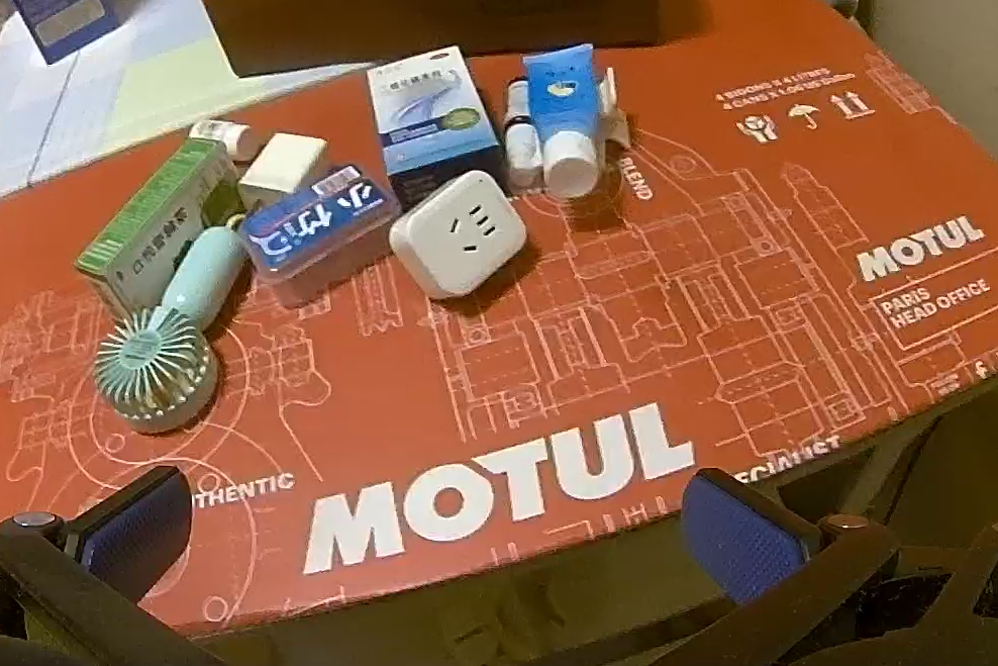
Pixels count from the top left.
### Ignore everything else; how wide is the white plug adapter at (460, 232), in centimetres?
Maybe 6.4 centimetres.

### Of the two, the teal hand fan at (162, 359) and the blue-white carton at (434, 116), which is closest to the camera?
The nearer one is the teal hand fan.

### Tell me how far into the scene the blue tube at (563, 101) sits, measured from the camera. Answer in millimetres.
Around 429 millimetres.

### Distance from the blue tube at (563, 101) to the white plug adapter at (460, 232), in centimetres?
The distance is about 11.5 centimetres.

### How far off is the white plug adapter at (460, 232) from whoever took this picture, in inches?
The depth is 14.9 inches.

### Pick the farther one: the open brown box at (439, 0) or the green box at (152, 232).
The open brown box is further away.

